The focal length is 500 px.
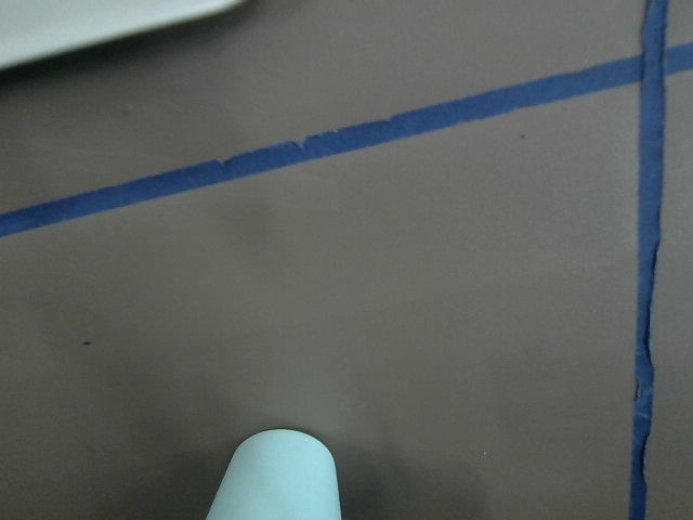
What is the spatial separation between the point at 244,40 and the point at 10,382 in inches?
8.42

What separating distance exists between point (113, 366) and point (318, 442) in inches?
4.50

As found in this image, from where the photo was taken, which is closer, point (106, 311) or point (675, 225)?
point (675, 225)

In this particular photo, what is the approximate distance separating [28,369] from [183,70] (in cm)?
17.6

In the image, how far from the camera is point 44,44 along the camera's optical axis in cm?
17.7

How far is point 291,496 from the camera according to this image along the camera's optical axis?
233 millimetres

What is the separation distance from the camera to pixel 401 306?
0.23 metres

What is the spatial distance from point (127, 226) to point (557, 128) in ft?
0.59

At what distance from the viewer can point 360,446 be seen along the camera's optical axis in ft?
0.92

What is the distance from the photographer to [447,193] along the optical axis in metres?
0.21

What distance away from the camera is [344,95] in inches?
7.48

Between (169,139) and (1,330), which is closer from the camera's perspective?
(169,139)

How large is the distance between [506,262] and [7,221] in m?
0.22

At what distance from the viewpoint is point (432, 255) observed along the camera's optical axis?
8.73 inches

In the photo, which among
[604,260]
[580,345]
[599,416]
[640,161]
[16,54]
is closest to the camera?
[16,54]

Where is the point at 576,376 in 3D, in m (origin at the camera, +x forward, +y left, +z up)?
(0.254, -0.116, -0.057)

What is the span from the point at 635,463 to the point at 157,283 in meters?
0.28

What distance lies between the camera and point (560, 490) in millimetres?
295

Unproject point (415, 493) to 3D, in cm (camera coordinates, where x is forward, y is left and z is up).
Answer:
(29.9, -4.0, -13.7)

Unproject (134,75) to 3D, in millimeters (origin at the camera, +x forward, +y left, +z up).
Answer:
(188, 79, 70)

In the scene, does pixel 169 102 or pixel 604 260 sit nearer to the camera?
pixel 169 102

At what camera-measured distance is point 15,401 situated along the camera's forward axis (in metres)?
0.27

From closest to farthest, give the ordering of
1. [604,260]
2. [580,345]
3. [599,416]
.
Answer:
[604,260] < [580,345] < [599,416]
